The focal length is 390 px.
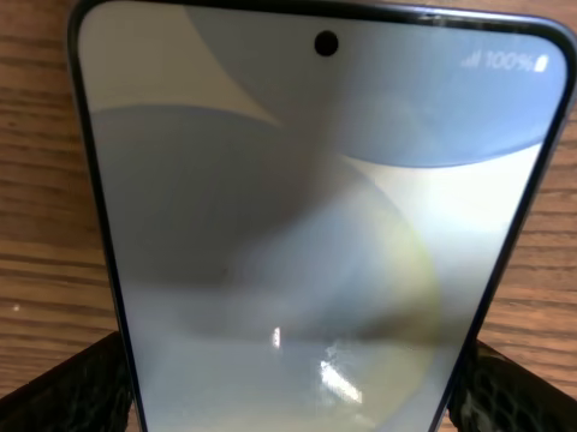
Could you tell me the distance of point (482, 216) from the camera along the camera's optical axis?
0.233 feet

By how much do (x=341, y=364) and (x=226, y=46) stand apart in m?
0.068

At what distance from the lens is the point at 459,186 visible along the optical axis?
0.069 meters

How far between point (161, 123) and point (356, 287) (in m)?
0.047

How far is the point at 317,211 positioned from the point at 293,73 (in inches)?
0.95

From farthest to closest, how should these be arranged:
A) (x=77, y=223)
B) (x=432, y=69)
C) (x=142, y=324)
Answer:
(x=77, y=223) > (x=142, y=324) > (x=432, y=69)

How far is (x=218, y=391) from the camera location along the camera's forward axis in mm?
90

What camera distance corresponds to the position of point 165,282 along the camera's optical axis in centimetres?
7.8

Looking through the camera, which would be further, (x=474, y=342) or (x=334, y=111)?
(x=474, y=342)

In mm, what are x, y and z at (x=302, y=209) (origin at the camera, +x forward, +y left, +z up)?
(71, -3, 1)

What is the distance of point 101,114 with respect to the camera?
0.214 ft

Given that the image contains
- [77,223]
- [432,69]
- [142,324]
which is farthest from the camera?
[77,223]

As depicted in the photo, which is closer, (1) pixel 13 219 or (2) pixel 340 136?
(2) pixel 340 136

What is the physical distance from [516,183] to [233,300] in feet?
0.190

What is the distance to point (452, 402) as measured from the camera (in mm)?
92

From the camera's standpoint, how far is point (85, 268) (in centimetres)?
11.0

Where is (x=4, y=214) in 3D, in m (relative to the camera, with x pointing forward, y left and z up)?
(0.105, 0.076, 0.000)

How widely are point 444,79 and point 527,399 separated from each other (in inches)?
2.22

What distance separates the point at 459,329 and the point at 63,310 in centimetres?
10.8

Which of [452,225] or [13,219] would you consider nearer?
[452,225]

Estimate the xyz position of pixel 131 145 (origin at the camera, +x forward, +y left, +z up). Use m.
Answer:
(0.067, 0.027, 0.012)

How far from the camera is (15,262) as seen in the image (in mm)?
110

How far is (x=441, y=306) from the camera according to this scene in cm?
7.9
